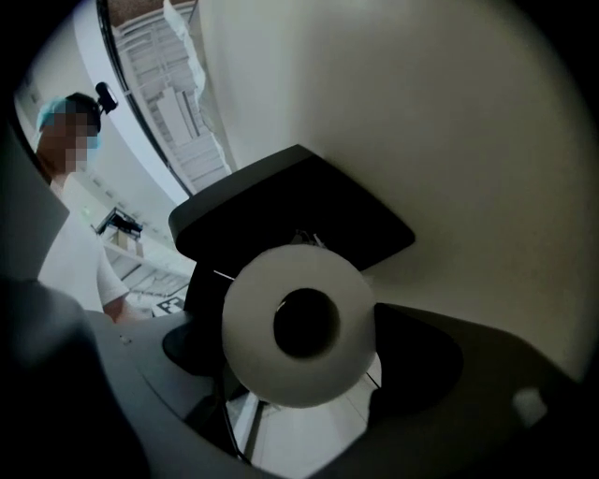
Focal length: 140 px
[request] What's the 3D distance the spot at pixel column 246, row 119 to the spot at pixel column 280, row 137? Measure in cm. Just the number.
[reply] 9.4
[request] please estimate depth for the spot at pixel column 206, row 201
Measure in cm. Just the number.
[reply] 6.8
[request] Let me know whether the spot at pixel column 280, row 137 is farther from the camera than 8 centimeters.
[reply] Yes.
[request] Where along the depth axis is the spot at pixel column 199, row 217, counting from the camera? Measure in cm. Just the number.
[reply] 6.3
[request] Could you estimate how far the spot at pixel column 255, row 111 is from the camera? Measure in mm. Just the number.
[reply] 126
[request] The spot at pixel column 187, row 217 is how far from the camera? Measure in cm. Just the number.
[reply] 6.3
